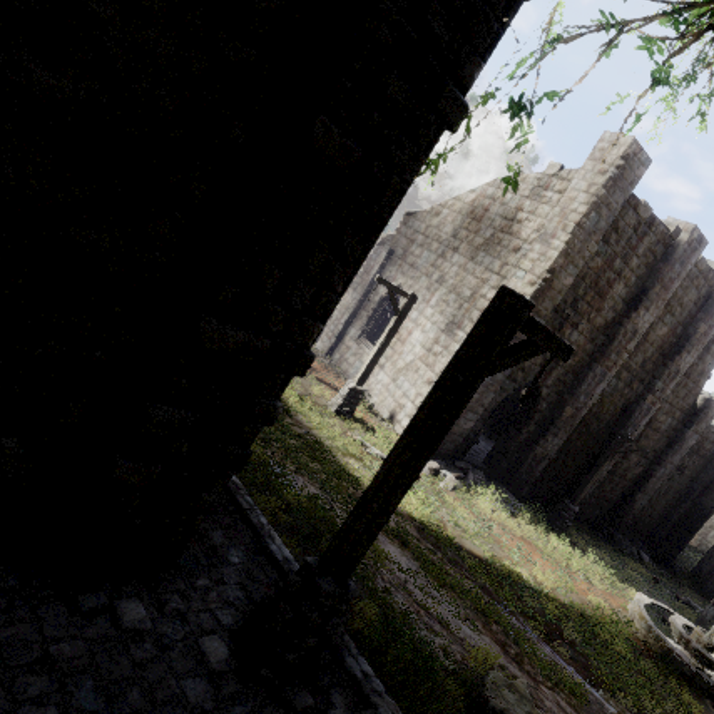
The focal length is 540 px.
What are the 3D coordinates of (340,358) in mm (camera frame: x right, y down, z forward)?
(-681, 136, 25739)

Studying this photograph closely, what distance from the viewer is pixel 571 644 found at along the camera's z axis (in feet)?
37.3

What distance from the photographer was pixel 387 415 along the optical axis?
837 inches

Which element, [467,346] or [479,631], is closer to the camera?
[467,346]

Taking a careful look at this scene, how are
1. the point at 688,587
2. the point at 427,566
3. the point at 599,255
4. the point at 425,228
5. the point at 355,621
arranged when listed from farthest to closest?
the point at 688,587 > the point at 425,228 > the point at 599,255 > the point at 427,566 > the point at 355,621

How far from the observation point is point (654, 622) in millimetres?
14511

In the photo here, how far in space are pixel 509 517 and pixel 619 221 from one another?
10.8m

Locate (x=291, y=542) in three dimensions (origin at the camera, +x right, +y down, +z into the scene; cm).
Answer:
(-114, 335, 957)

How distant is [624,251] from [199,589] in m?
17.8

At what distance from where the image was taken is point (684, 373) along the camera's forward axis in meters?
23.0

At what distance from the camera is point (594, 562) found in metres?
18.4

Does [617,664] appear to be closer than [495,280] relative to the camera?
Yes

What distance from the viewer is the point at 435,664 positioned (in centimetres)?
778

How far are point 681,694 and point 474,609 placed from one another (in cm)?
644

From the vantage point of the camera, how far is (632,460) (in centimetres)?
2455

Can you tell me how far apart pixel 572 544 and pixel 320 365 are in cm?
1286

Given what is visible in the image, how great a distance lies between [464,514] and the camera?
1540cm

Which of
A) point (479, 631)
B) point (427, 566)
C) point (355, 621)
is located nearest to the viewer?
point (355, 621)

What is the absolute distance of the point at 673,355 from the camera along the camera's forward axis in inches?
857

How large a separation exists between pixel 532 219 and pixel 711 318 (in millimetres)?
9700

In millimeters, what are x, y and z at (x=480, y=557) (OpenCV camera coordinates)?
(3245, 5241, 13306)

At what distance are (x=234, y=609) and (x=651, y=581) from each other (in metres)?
22.1
